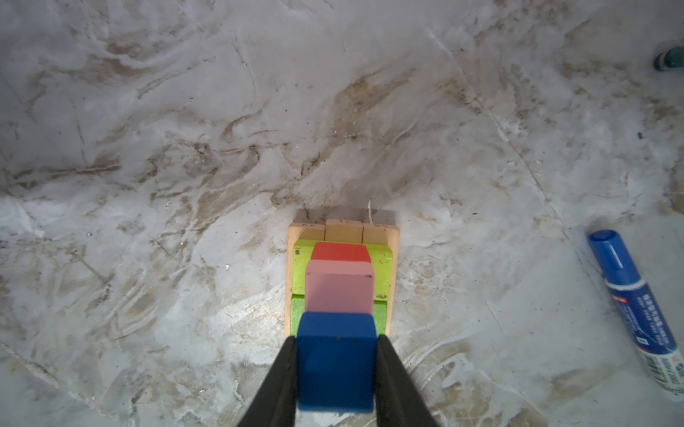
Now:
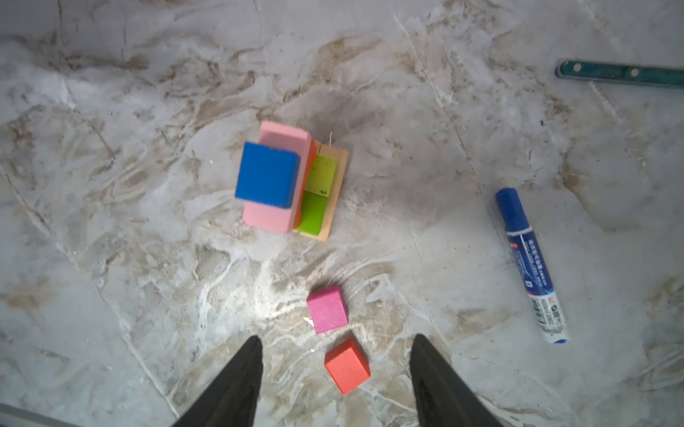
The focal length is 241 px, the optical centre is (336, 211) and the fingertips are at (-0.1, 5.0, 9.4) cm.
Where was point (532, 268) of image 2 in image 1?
[648, 326]
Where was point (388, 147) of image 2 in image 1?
[444, 206]
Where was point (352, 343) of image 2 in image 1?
out of view
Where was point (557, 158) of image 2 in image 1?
[662, 177]
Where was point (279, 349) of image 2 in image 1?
out of view
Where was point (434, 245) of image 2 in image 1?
[516, 310]
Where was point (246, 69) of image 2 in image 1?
[246, 144]
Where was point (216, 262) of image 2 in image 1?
[259, 378]
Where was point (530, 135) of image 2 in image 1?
[626, 154]
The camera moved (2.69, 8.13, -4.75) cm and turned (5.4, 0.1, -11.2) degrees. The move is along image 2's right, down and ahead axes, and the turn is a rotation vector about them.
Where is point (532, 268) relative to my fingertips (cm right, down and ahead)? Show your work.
In image 1: (648, 326)
Lens distortion: small
With the camera's turn undone = (648, 326) rotated by (-5.4, -0.1, 11.2) degrees = (635, 419)
Disparity in y = 419 - 268 = 151 px
Pixels from centre = 419 - 211 = 208 px
Depth = (focal length · move down - pixels from centre · move ahead) / disparity = (241 · 8.13 - 208 · (-4.75)) / 151 = (1959.33 - (-988)) / 151 = 2947.33 / 151 = 19.5 cm
Right of the camera ≈ 15.9 cm
Down from the camera ≈ 4.3 cm
Offset = (right, down, depth) - fingertips = (15.9, 4.3, 19.5) - (-0.1, 5.0, 9.4) = (16.0, -0.7, 10.1) cm
Would closing now pinch that exact spot? no
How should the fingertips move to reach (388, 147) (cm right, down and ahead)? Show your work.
In image 1: (444, 206)
Lens distortion: small
With the camera's turn undone = (444, 206) rotated by (-5.4, -0.1, 11.2) degrees = (441, 250)
Disparity in y = 250 - 147 = 103 px
Pixels from centre = 250 - 211 = 39 px
Depth = (focal length · move down - pixels from centre · move ahead) / disparity = (241 · 8.13 - 39 · (-4.75)) / 103 = (1959.33 - (-185.25)) / 103 = 2144.58 / 103 = 20.8 cm
Right of the camera ≈ 4.5 cm
Down from the camera ≈ -5.2 cm
Offset = (right, down, depth) - fingertips = (4.5, -5.2, 20.8) - (-0.1, 5.0, 9.4) = (4.6, -10.2, 11.4) cm
Would closing now pinch that exact spot? no
